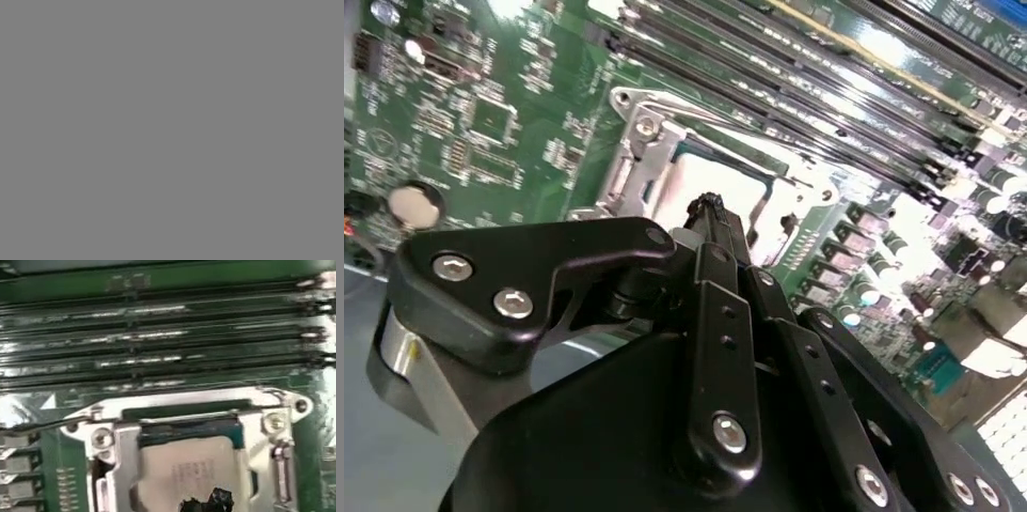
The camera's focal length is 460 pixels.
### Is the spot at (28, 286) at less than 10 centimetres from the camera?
No.

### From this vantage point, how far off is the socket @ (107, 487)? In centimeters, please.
Approximately 18.6 centimetres.

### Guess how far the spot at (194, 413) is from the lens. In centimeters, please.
Approximately 19.2 centimetres.

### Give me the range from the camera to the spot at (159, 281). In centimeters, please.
Approximately 18.6 centimetres.

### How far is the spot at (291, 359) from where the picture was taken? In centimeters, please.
Approximately 18.9 centimetres.

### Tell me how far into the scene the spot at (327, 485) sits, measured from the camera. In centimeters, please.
Approximately 19.8 centimetres.

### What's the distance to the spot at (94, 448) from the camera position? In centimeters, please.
Approximately 19.1 centimetres.

